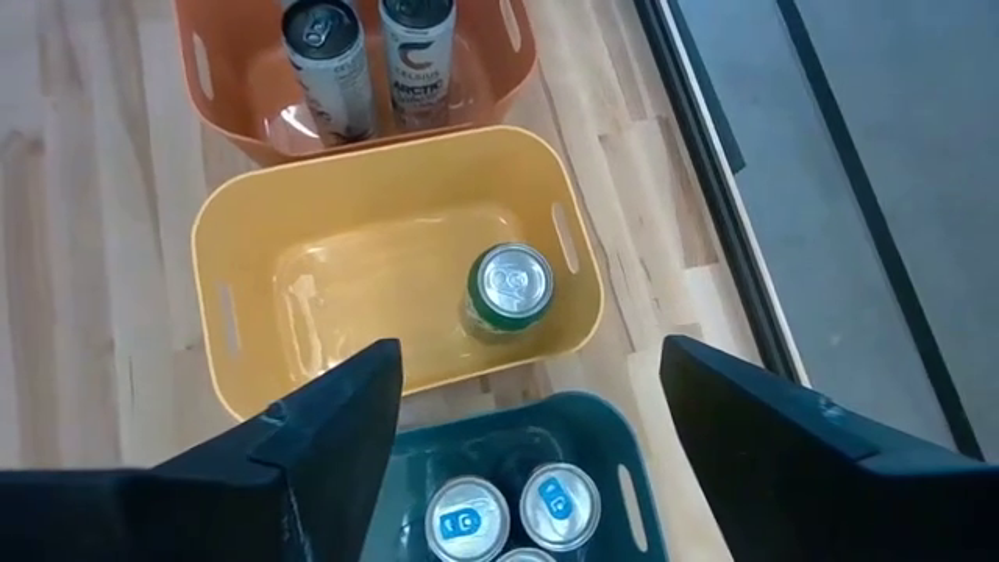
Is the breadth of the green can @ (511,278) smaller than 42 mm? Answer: No
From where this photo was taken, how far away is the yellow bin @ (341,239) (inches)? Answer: 18.6
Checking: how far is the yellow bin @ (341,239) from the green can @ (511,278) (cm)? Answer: 19.3
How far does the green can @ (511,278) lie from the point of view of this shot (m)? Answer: 0.363
